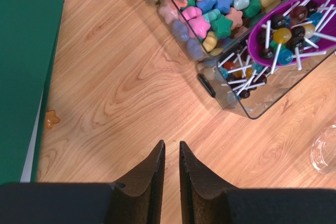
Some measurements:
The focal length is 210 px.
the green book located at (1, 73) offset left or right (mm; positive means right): -154
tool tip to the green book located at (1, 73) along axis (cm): 7
